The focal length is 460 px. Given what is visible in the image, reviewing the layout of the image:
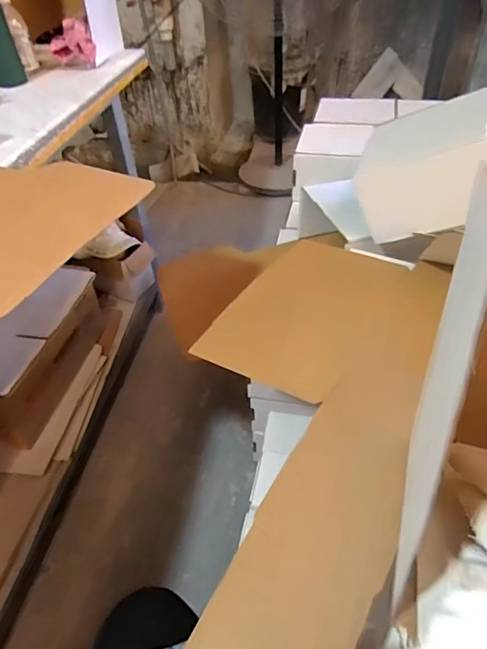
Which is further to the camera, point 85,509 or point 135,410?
point 135,410

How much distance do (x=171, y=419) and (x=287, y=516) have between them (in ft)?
3.056

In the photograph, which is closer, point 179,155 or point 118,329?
point 118,329

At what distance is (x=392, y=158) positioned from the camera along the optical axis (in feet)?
2.479

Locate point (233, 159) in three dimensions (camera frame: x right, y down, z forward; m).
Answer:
(-0.061, -0.984, 2.731)

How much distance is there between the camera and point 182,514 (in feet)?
3.863

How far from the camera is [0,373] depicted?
1.019 m

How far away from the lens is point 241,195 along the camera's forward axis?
2.276m

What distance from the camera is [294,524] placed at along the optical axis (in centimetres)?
42.2

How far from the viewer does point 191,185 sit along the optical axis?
8.118 ft

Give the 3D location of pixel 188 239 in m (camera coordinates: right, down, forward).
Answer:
(-0.238, -0.371, 1.995)

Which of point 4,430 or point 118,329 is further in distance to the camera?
point 118,329

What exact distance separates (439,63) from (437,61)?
0.57 inches

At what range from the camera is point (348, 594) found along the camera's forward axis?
15.24 inches

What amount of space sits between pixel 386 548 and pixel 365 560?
2.1cm

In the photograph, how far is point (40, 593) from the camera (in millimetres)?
1017

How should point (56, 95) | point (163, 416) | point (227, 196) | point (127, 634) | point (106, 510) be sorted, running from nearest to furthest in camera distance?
1. point (127, 634)
2. point (56, 95)
3. point (106, 510)
4. point (163, 416)
5. point (227, 196)

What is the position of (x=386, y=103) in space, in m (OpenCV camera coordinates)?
(0.423, -0.655, 1.348)

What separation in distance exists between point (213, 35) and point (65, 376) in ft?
6.968

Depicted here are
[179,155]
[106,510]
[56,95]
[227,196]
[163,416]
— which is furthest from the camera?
[179,155]

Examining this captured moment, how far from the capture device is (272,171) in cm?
239.4

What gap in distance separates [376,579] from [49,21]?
54.71 inches
